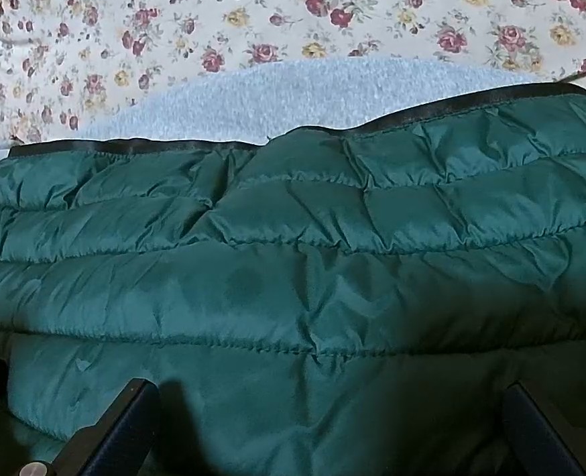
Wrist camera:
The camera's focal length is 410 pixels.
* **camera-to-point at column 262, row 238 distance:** 15.4 cm
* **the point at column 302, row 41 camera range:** 39.6 cm
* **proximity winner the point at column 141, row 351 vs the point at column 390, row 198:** the point at column 141, row 351
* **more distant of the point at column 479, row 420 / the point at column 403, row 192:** the point at column 403, row 192
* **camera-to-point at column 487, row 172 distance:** 16.3 cm
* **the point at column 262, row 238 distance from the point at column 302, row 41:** 31.8 cm
